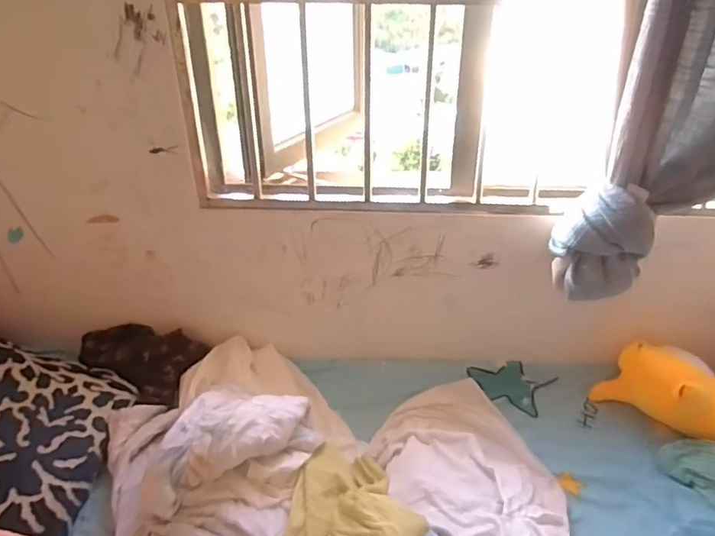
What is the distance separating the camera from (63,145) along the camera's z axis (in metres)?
1.231

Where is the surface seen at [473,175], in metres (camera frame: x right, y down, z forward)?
(0.250, -0.200, 1.173)

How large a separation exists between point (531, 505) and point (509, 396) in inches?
13.25

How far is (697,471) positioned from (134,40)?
140.3cm

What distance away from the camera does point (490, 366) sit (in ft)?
4.500

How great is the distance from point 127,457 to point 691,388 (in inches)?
46.11

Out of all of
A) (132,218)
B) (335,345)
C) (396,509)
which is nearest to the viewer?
(396,509)

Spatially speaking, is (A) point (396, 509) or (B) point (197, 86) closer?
(A) point (396, 509)

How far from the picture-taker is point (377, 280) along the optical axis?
4.334ft

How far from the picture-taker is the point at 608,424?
1.220m

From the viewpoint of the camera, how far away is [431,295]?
132.3cm

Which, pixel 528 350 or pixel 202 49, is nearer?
pixel 202 49

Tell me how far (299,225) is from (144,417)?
551mm

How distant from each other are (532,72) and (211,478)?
1000 millimetres

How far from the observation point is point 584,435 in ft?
3.958

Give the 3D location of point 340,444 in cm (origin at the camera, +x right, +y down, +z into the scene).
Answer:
(-3.7, 38.4, 119.1)

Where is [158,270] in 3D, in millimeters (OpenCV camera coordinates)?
(-489, 7, 1364)

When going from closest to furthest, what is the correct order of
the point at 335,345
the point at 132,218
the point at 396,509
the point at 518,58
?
the point at 396,509 → the point at 518,58 → the point at 132,218 → the point at 335,345

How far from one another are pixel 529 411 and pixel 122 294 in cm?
104.4

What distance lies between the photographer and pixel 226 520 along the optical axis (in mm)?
977

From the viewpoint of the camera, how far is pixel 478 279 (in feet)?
4.231

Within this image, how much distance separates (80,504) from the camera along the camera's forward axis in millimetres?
1108
